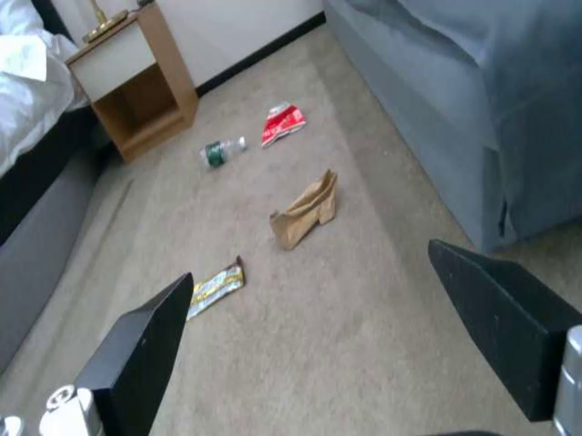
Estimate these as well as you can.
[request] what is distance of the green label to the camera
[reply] The camera is 107.7 cm from the green label.
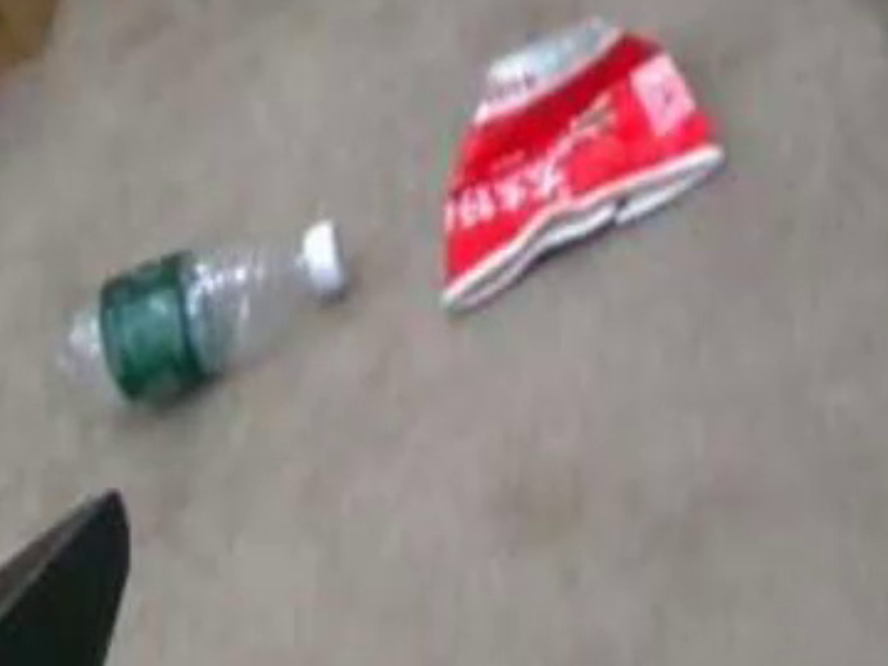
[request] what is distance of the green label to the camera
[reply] The camera is 71.0 cm from the green label.
